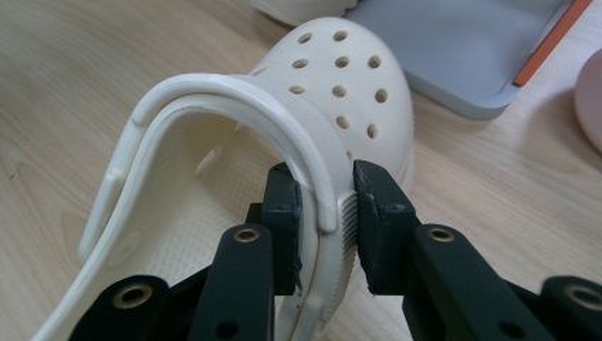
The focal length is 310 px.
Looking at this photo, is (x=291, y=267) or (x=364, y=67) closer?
(x=291, y=267)

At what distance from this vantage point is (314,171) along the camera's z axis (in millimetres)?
86

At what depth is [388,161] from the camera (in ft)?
0.449

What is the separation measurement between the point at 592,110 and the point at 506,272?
10.9 cm

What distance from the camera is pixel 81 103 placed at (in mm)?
236

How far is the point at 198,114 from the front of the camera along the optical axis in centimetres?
10.6

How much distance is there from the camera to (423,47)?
8.95 inches

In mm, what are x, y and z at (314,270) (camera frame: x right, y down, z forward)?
(4, 29, 89)

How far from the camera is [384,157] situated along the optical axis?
0.443 ft

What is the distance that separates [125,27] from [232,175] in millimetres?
200

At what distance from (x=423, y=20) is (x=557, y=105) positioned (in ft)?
0.368

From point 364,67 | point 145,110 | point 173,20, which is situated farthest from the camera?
point 173,20

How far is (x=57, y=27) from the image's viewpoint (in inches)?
10.88

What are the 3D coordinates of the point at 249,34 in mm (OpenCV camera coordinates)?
(-43, -113, 258)

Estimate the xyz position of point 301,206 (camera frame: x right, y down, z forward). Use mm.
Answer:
(0, 10, 87)

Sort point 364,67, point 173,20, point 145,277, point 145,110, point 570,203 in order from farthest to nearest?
point 173,20 > point 570,203 > point 364,67 > point 145,110 > point 145,277

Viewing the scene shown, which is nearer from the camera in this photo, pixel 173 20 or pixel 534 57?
pixel 534 57

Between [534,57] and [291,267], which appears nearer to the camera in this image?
[291,267]

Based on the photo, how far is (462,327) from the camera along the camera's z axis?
1.94 inches

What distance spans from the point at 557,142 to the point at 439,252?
0.194 m

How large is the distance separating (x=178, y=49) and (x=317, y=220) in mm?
230

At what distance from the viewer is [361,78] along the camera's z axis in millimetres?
150

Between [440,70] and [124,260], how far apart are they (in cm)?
22.3
